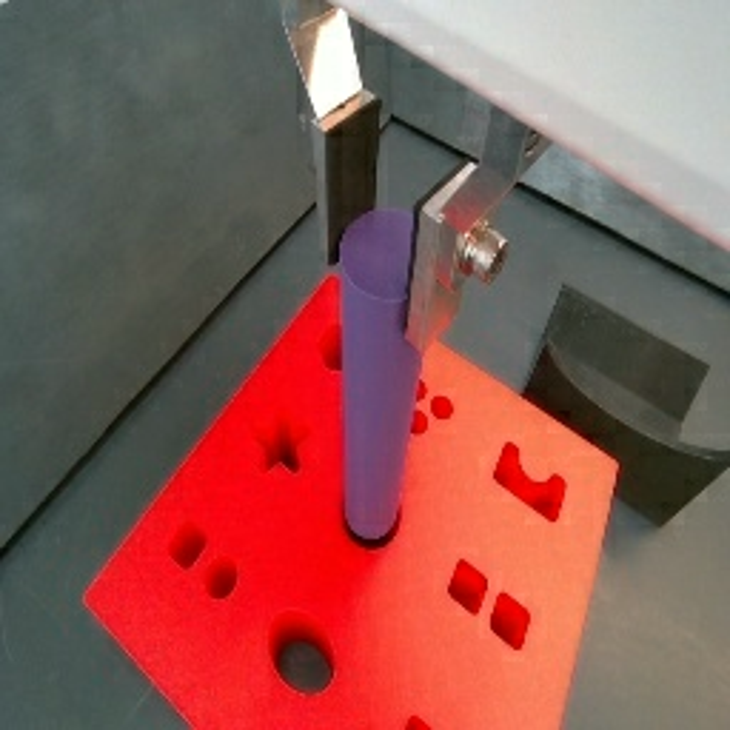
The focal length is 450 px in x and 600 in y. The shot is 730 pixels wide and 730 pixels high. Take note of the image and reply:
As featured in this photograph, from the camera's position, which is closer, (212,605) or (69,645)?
(212,605)

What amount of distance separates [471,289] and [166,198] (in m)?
0.27

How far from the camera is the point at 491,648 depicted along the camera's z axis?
0.751 ft

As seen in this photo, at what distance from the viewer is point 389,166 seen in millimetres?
504

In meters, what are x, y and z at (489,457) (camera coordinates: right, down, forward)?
(0.083, 0.042, 0.281)

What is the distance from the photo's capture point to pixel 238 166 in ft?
1.32

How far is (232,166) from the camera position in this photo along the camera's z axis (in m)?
0.40

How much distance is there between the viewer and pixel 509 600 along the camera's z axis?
24.4 centimetres

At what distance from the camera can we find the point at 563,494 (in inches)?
10.81

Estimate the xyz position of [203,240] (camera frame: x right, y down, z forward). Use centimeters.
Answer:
(-13.0, -8.1, 37.9)

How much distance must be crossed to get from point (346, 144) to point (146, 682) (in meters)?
0.25

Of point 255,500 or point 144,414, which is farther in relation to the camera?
point 144,414

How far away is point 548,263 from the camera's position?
44.3 centimetres

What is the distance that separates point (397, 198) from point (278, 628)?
0.35 meters

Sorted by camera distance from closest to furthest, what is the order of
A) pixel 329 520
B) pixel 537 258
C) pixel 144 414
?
pixel 329 520, pixel 144 414, pixel 537 258

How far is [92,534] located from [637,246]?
530 millimetres

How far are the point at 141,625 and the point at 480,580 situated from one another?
0.18 meters

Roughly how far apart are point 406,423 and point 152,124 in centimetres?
29.1

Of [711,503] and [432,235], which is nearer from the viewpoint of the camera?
[432,235]

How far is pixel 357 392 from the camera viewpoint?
176mm

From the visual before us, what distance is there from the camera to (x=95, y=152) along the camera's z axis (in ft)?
1.06

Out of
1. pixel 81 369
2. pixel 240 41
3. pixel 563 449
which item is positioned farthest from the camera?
pixel 240 41

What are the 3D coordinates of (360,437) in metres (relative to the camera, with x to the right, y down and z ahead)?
(0.002, 0.023, 0.194)
